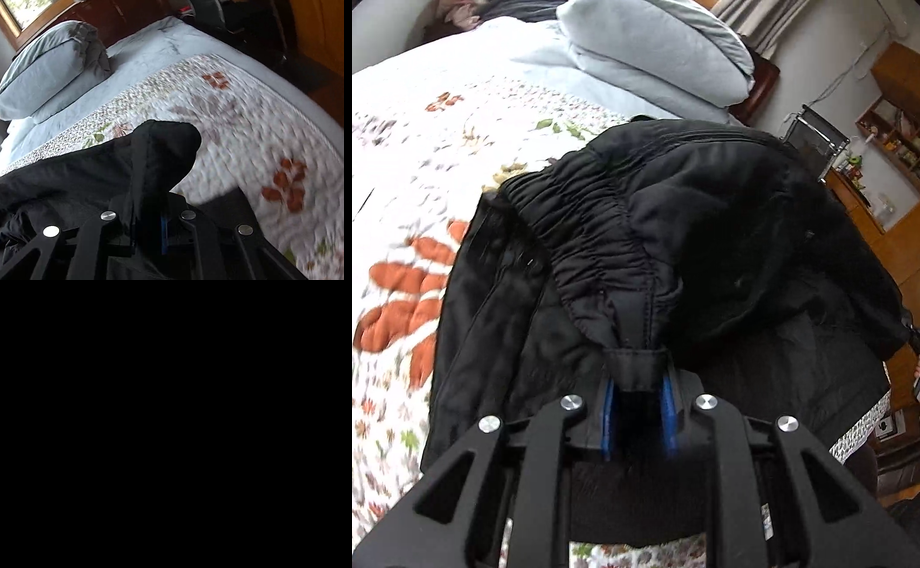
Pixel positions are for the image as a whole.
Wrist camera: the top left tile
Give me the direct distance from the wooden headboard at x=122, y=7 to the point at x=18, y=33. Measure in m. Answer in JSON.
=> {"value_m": 1.321}
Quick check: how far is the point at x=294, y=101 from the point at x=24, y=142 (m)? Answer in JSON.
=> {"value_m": 1.300}
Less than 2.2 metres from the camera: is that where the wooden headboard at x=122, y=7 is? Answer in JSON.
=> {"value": true}
